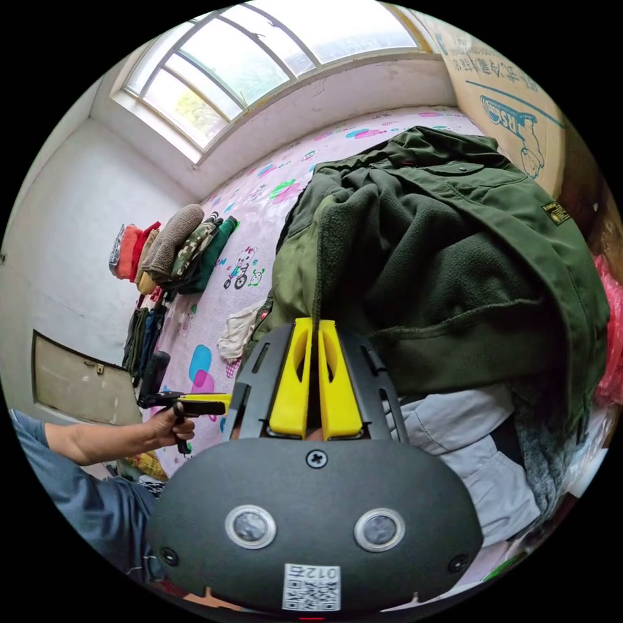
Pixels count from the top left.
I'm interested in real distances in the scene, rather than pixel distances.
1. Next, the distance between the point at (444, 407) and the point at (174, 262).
About 98.8 cm.
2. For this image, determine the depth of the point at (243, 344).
About 50.5 cm.
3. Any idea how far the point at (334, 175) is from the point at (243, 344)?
About 65.2 cm.
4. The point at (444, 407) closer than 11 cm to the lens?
No.
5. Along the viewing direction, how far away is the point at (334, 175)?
About 53.5 cm.
